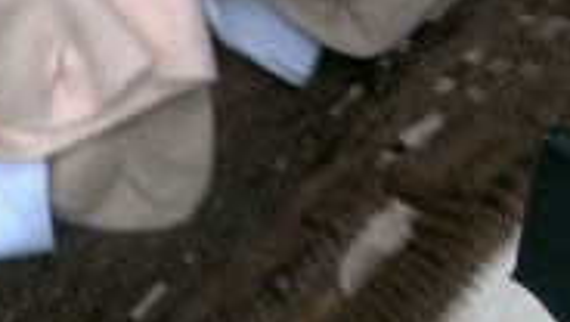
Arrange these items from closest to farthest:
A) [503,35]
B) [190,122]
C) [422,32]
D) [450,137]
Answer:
[450,137]
[503,35]
[190,122]
[422,32]

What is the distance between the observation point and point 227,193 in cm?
23.2

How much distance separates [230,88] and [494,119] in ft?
0.299

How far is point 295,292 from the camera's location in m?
0.173

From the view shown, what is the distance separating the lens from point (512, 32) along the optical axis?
0.196 meters

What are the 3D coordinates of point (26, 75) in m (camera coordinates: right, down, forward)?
(-0.073, -0.024, 0.180)

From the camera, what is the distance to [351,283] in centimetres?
15.9

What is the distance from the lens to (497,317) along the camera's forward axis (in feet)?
0.890

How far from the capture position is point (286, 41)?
0.730 feet

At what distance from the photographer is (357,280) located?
158 mm

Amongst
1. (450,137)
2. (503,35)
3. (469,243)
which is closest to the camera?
(469,243)

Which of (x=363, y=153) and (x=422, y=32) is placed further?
(x=422, y=32)

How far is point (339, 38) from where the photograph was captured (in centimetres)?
22.5

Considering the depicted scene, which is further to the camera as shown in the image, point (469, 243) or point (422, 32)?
point (422, 32)

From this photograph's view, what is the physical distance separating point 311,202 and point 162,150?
0.054 metres

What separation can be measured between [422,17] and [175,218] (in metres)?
0.105

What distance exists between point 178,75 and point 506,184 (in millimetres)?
92

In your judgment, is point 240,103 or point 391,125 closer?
point 391,125

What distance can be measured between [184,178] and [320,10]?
0.070 metres

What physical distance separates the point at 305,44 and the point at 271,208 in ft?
0.182

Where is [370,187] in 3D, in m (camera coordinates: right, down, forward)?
(0.022, 0.007, 0.186)

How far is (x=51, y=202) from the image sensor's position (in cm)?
20.2

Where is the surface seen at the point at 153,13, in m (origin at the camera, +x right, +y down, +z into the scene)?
(-0.038, -0.042, 0.187)
